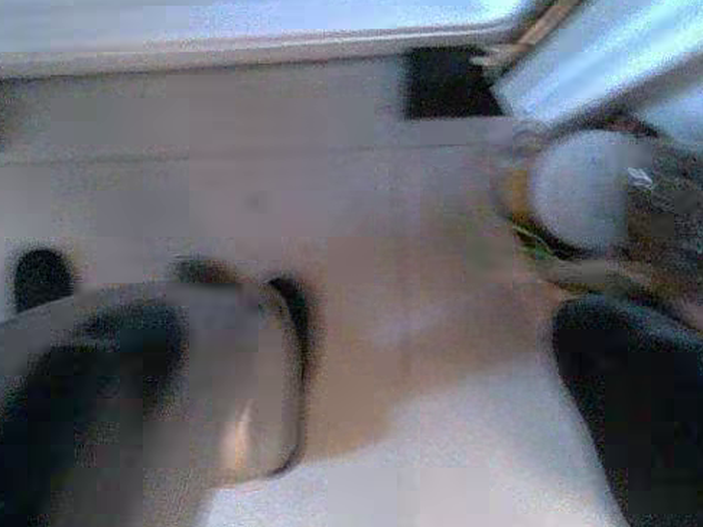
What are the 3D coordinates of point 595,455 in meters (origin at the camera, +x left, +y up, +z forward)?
(-0.039, -0.031, 0.095)

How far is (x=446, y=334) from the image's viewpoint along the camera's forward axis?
1.959 ft

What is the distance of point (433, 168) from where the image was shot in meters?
0.571

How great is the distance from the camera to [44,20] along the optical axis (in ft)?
1.524

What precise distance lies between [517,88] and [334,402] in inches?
13.77

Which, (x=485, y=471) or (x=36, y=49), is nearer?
(x=36, y=49)

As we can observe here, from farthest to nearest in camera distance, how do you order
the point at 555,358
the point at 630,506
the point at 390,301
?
the point at 390,301
the point at 555,358
the point at 630,506

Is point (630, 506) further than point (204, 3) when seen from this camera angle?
No

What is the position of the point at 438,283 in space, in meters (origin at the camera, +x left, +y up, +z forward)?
(-0.087, -0.020, 0.592)

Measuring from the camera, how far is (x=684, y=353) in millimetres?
75

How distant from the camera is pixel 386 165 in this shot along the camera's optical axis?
1.884ft

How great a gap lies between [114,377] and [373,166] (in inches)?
20.40

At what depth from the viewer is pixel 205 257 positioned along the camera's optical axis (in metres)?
0.593

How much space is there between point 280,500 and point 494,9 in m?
0.511

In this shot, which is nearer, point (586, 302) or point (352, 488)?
point (586, 302)

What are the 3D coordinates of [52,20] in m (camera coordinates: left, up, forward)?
(0.247, 0.201, 0.464)

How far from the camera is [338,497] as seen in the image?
615 millimetres

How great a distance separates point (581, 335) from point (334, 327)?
509 mm

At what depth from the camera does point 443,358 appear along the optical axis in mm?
600

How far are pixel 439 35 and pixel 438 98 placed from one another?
8.8cm

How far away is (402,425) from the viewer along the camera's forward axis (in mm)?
608

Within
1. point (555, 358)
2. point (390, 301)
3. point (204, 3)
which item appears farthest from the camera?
point (390, 301)

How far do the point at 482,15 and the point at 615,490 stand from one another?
0.427 m
